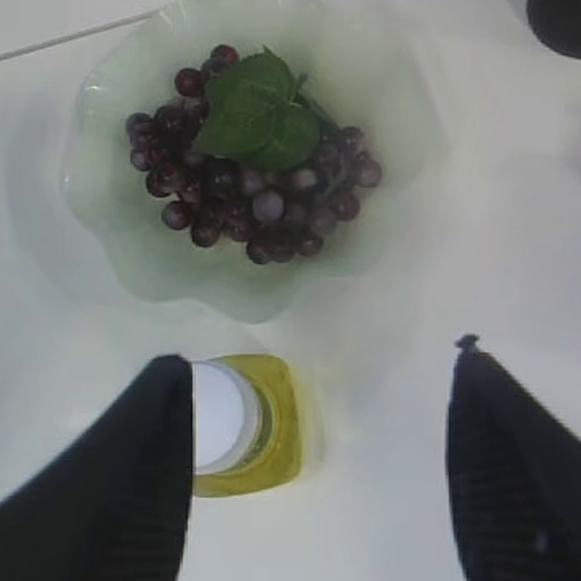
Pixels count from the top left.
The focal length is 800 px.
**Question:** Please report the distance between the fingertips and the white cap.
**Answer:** roughly 18.5 cm

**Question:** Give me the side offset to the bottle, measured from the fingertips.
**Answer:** 2.3 cm left

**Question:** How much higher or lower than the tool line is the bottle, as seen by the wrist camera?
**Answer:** 11.4 cm down

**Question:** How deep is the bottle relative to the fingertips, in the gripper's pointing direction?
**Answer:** roughly 15.0 cm

